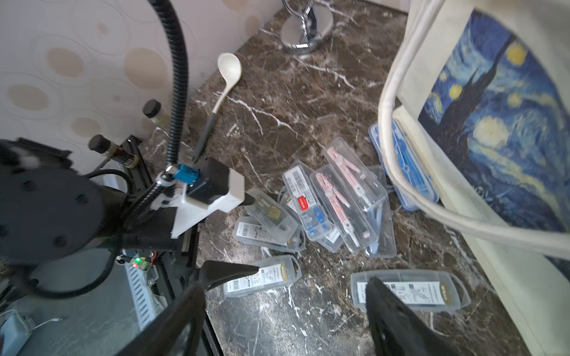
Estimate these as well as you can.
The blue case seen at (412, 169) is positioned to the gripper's right.
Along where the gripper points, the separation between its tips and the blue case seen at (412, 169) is 230 millimetres.
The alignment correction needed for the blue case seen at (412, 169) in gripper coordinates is 204 millimetres right and 46 millimetres down.
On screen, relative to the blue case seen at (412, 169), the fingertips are lower.
